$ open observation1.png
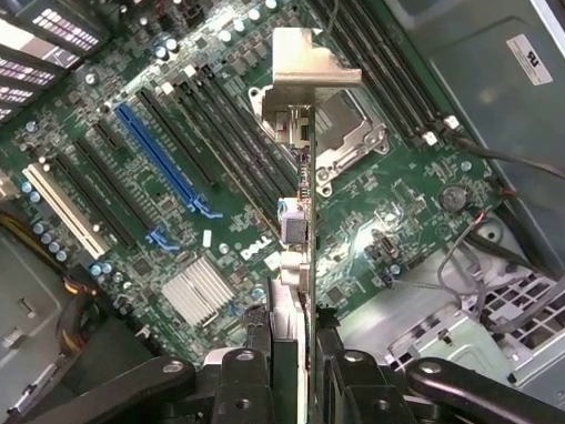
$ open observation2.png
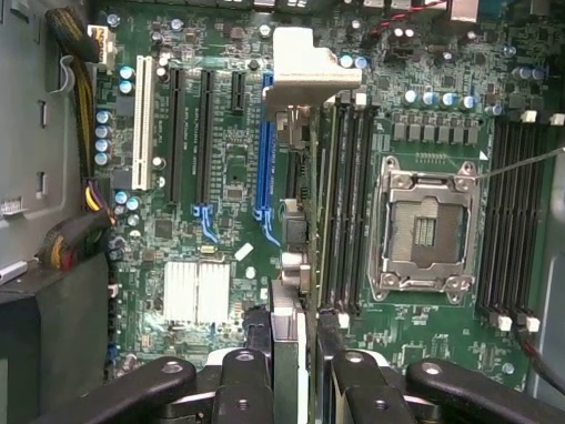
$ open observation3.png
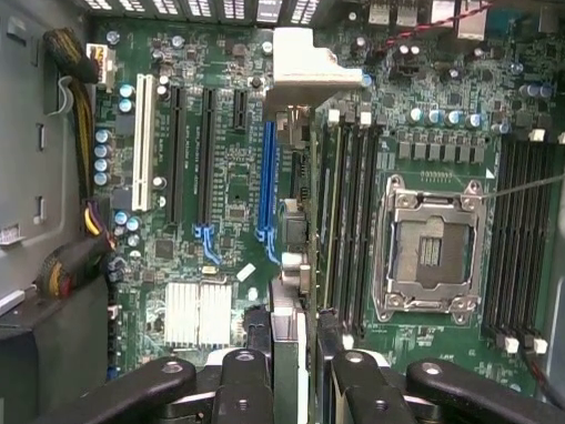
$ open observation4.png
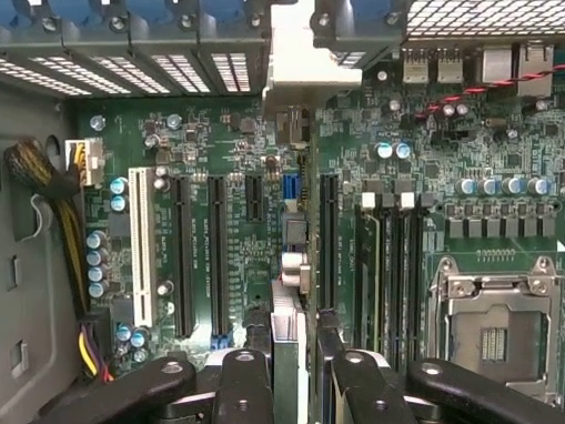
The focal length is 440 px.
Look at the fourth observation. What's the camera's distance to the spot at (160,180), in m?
0.227 m

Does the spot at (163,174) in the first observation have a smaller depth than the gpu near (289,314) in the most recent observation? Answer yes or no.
no

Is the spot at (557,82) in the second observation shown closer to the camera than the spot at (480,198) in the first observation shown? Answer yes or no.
yes

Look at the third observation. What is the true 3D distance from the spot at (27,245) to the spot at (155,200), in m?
0.088 m

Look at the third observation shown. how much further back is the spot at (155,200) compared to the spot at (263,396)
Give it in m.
0.195 m

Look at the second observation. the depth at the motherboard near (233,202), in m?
0.299 m

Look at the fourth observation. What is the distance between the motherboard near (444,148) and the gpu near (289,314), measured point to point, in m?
0.152 m

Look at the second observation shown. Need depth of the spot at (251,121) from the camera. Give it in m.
0.293 m

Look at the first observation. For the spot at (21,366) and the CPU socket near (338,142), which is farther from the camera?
the CPU socket near (338,142)

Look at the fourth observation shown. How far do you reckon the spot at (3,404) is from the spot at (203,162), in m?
0.142 m

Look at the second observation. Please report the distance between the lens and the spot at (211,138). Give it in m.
0.291 m

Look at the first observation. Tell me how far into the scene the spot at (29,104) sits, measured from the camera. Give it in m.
0.319 m

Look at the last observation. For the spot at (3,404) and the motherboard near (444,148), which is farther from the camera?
the motherboard near (444,148)

